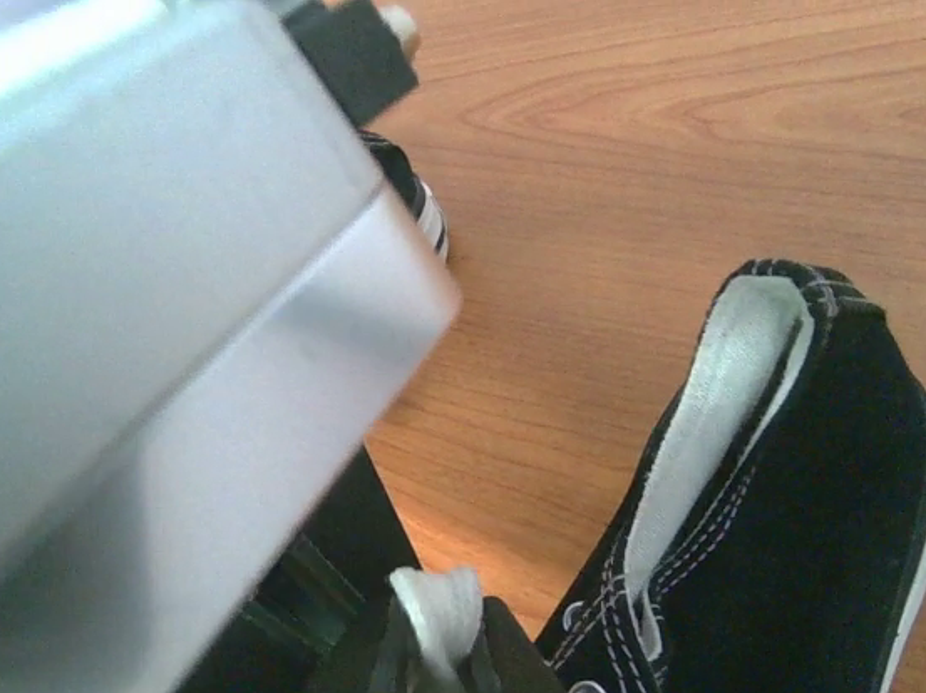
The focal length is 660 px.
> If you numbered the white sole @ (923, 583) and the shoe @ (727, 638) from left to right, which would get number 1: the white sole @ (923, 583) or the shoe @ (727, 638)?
the shoe
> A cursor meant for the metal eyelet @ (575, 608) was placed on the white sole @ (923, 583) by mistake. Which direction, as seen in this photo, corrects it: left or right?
left
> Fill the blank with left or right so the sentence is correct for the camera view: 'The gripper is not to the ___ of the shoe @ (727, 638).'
right
